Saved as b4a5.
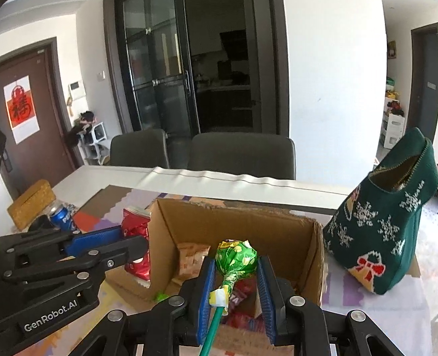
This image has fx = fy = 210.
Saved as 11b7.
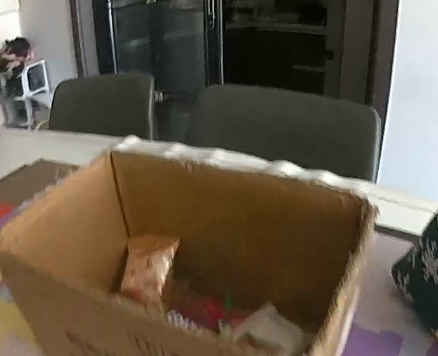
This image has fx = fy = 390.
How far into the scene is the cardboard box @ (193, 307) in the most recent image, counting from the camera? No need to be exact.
Approx. 0.36 metres
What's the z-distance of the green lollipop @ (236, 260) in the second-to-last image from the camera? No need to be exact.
Approx. 0.10 metres
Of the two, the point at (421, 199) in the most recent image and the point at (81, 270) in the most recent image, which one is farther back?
The point at (421, 199) in the most recent image
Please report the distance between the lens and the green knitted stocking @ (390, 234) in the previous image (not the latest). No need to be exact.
Approx. 0.20 metres
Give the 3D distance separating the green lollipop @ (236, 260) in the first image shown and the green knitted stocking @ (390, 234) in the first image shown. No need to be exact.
Approx. 0.25 metres
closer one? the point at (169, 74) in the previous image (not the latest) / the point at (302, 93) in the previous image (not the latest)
The point at (302, 93) in the previous image (not the latest)
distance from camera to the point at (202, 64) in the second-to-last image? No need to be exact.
Approx. 3.36 metres
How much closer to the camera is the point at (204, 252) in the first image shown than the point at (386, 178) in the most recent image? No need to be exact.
1.04 metres
